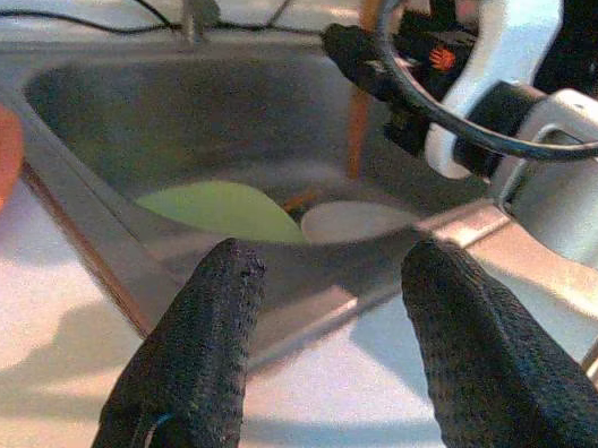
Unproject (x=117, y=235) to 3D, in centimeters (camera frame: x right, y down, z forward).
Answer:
(-7.9, 0.5, 19.7)

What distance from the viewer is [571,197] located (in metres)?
0.18

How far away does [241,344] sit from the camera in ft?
0.26

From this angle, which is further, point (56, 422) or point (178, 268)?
point (178, 268)

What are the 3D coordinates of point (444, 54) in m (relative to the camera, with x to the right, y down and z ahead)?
(0.067, -0.078, 0.213)

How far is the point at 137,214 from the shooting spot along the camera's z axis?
21.8 cm

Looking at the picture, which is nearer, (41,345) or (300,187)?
(41,345)

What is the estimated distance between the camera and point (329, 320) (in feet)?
0.57

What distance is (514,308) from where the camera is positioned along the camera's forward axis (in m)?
0.07

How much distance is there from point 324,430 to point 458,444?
2.85 inches

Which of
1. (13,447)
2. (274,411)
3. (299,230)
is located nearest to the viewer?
(13,447)

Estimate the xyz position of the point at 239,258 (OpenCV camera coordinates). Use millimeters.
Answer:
(-12, 7, 95)

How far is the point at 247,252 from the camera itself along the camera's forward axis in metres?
0.10

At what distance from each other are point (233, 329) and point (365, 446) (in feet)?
0.28

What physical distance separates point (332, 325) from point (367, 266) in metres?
0.04

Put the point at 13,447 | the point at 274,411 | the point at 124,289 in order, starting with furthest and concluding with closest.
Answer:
the point at 124,289, the point at 274,411, the point at 13,447

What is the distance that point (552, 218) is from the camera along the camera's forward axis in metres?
0.19

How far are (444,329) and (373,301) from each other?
0.11 m

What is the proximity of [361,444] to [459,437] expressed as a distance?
0.07m

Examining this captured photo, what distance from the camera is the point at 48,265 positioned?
6.99 inches

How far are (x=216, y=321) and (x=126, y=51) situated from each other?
1.511 ft

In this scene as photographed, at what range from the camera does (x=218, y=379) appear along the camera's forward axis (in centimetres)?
6.6

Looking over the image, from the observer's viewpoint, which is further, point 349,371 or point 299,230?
point 299,230
